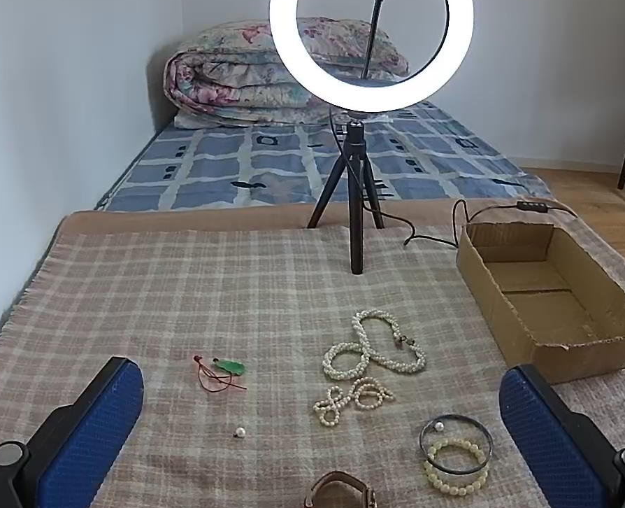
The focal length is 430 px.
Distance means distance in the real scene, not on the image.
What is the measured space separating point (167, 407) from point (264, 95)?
41.24 inches

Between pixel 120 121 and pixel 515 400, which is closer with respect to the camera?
pixel 515 400

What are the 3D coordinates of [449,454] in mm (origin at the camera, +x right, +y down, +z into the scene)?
(121, 179, 341)

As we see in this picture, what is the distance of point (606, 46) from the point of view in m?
1.60

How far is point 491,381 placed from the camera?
411 millimetres

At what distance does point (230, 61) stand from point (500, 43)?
1230 millimetres

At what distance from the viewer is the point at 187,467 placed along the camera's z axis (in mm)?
325

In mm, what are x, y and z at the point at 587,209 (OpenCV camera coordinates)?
(1173, -182, 1565)

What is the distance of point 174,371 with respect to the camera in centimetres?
42.0

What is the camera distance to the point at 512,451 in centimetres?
33.5

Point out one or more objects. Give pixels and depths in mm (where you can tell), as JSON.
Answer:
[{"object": "single loose pearl", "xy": [238, 434], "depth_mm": 357}, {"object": "brown leather-strap watch", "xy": [340, 507], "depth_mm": 304}, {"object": "small pearl bracelet", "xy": [357, 395]}, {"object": "long looped pearl necklace", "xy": [375, 348]}, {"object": "thin dark bangle", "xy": [455, 434]}, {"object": "pink plaid blanket", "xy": [176, 290], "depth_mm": 540}]

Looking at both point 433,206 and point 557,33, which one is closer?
point 433,206

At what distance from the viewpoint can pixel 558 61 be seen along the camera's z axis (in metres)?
1.66

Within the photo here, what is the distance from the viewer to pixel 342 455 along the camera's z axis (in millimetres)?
345

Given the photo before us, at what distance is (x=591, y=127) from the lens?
1.84 metres

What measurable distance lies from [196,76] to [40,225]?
77.2 centimetres

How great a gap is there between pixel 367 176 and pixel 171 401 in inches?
16.06

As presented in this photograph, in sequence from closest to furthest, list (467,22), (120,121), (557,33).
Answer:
(467,22) → (120,121) → (557,33)
